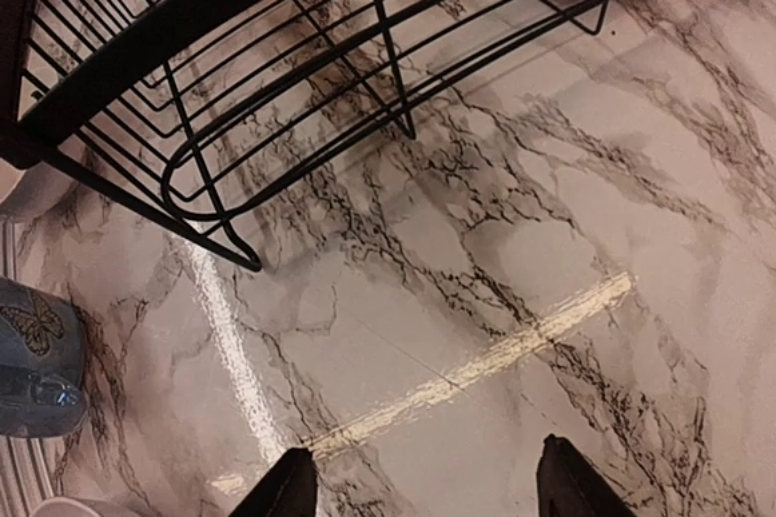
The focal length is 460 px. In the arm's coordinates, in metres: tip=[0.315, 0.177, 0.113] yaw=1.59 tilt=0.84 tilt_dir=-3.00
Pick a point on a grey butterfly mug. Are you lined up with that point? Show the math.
Grey butterfly mug: at (43, 339)
Going straight down, the gripper lands at: (454, 435)
Gap right in the image: about -0.224 m
Gap up in the image: about 0.030 m
Image right, in the arm's axes = (cos(yaw), sin(yaw)) = (cos(1.59), sin(1.59)) = (-0.019, 1.000)
Image up, in the arm's axes = (-sin(yaw), cos(yaw)) = (-1.000, -0.019)
Move = gap right * image right + gap up * image up = -0.224 * (-0.019, 1.000) + 0.030 * (-1.000, -0.019) = (-0.026, -0.225) m
Target = tip + move = (0.315, 0.177) + (-0.026, -0.225) = (0.289, -0.048) m
Length of the move = sqrt((-0.026)^2 + (-0.225)^2) = 0.226 m
Lined up (within 0.02 m)? 0.226 >= 0.02, so no
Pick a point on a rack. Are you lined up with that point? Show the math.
Rack: at (211, 75)
Going straight down, the gripper lands at: (454, 435)
Gap right in the image: about -0.161 m
Gap up in the image: about 0.224 m
Image right, in the arm's axes = (cos(yaw), sin(yaw)) = (cos(1.59), sin(1.59)) = (-0.019, 1.000)
Image up, in the arm's axes = (-sin(yaw), cos(yaw)) = (-1.000, -0.019)
Move = gap right * image right + gap up * image up = -0.161 * (-0.019, 1.000) + 0.224 * (-1.000, -0.019) = (-0.221, -0.165) m
Target = tip + move = (0.315, 0.177) + (-0.221, -0.165) = (0.094, 0.012) m
Length of the move = sqrt((-0.221)^2 + (-0.165)^2) = 0.276 m
Lined up (within 0.02 m)? 0.276 >= 0.02, so no
